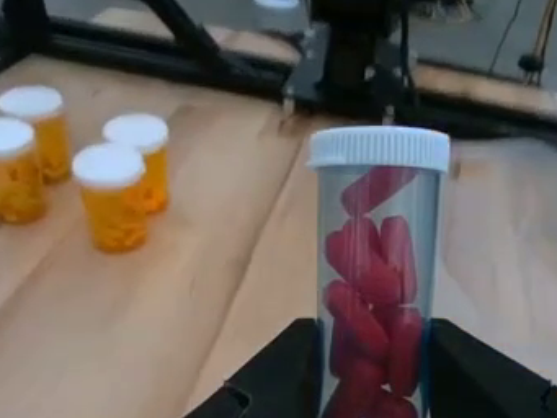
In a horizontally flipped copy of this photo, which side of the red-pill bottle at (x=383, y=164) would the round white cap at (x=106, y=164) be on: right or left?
right
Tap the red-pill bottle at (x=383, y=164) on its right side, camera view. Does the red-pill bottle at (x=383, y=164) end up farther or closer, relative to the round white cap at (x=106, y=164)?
closer
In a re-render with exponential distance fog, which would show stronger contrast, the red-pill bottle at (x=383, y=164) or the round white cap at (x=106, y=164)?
the red-pill bottle
